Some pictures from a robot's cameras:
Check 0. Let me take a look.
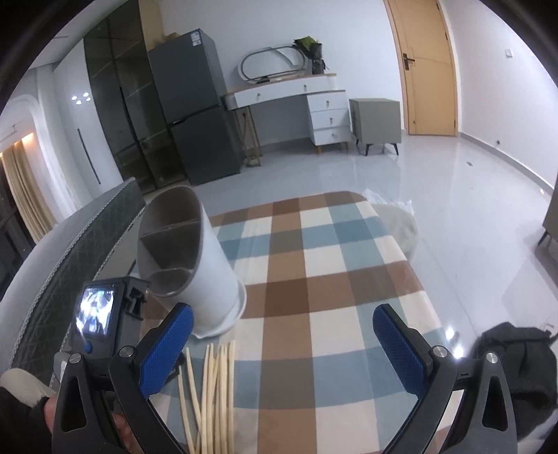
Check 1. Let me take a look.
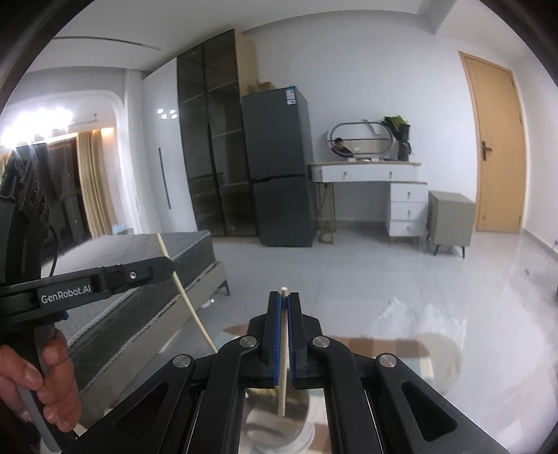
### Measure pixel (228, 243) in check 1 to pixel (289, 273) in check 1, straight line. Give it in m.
Around 0.91 meters

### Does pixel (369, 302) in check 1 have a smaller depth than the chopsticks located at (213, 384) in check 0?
No

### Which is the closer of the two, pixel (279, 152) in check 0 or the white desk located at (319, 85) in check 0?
The white desk located at (319, 85) in check 0

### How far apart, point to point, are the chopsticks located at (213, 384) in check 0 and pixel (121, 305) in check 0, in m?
Around 0.17 meters

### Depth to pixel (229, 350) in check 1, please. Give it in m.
Around 0.07 meters

